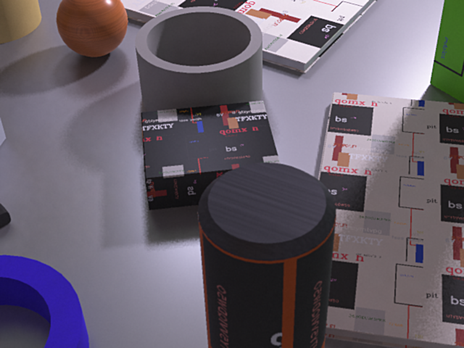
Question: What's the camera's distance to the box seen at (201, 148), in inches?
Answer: Approx. 18.9 inches.

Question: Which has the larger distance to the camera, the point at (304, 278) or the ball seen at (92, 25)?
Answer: The ball seen at (92, 25).

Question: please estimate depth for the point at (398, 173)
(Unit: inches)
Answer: Approx. 19.1 inches.

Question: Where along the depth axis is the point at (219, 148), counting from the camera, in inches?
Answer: Approx. 18.9 inches.

